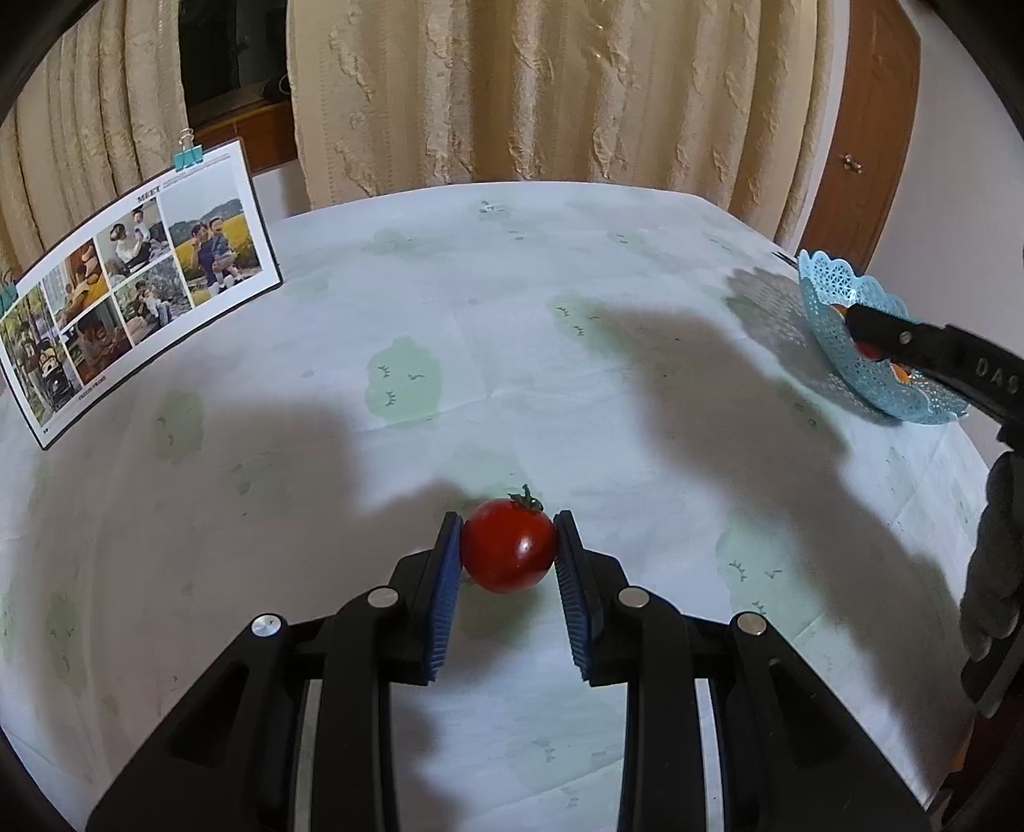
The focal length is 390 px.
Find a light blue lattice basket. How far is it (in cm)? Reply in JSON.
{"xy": [830, 281], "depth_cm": 28.0}
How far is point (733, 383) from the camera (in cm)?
22.0
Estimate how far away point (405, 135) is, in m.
0.458
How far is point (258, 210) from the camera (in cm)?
24.7
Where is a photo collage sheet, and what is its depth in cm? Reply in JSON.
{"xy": [190, 252], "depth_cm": 21.8}
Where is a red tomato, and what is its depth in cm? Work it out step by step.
Pixel: (506, 544)
Edge pixels: (489, 501), (526, 587)
Apparent size = √((526 - 489)² + (587 - 501)²) = 94 px
True size ≈ 2.8 cm
Depth = focal length · true size / apparent size = 390 · 2.8 / 94 = 11.6 cm
